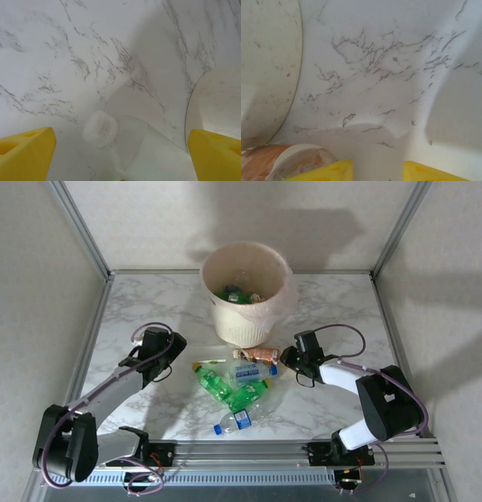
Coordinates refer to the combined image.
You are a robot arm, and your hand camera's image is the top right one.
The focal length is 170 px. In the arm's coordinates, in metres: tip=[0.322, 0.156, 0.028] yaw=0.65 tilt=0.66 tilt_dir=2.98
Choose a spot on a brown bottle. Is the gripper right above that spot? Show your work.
Brown bottle: pixel (275, 171)
Where the gripper would land: (391, 161)
Offset right in the picture: about -0.048 m
Offset up in the picture: about -0.001 m
Picture right, in the arm's axes = (cos(yaw), sin(yaw)) = (cos(0.65), sin(0.65)) = (0.796, 0.605)
Picture up, in the arm's axes = (-sin(yaw), cos(yaw)) = (-0.605, 0.796)
Move = offset right * picture right + offset up * picture up = -0.048 * (0.796, 0.605) + (-0.001) * (-0.605, 0.796) = (-0.038, -0.030) m
Target = tip + move = (0.322, 0.156) + (-0.038, -0.030) = (0.284, 0.126) m
Distance to move = sqrt((-0.038)^2 + (-0.030)^2) = 0.048 m
Lined up (within 0.02 m)? 0.048 >= 0.02, so no
